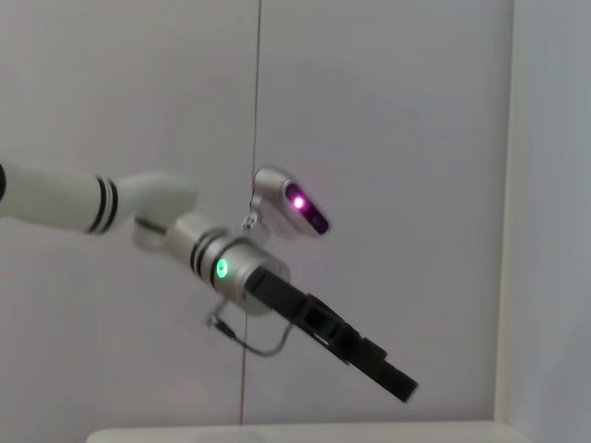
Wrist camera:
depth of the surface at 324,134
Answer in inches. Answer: approximately 30.1 in
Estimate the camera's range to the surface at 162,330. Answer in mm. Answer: approximately 751 mm
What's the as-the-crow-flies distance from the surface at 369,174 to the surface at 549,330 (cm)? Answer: approximately 30.6 cm
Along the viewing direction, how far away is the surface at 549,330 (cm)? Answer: approximately 71.7 cm
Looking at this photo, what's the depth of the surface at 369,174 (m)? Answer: approximately 0.777 m
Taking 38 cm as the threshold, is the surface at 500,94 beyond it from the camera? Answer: yes
